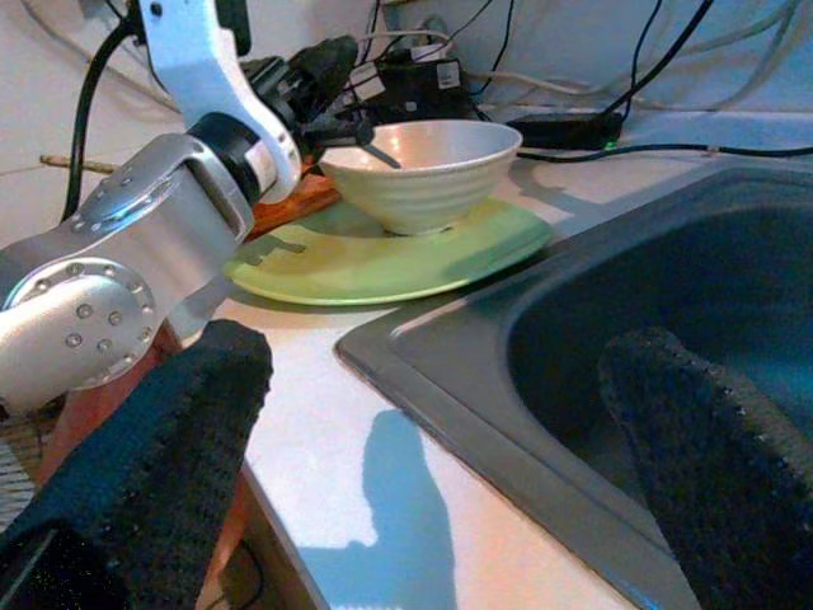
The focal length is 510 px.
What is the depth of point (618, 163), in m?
0.53
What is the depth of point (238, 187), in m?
0.25
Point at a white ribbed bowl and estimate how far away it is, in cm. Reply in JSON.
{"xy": [417, 173], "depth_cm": 34.0}
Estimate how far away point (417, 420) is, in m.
0.23
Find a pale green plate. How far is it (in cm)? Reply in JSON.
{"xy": [381, 264], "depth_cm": 36.4}
